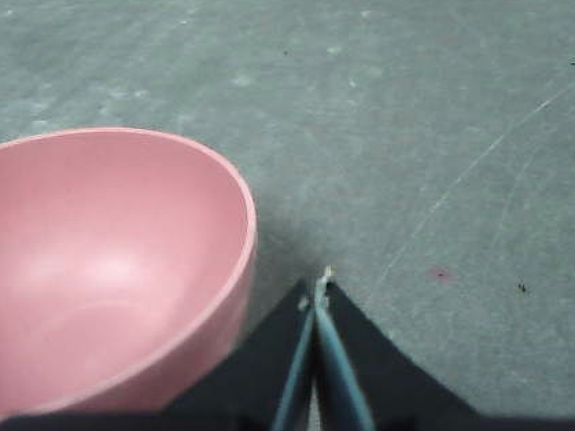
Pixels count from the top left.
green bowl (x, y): Not found
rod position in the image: Not found
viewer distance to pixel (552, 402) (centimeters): 24.1
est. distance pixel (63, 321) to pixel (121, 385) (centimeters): 13.0
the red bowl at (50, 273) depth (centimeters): 28.4
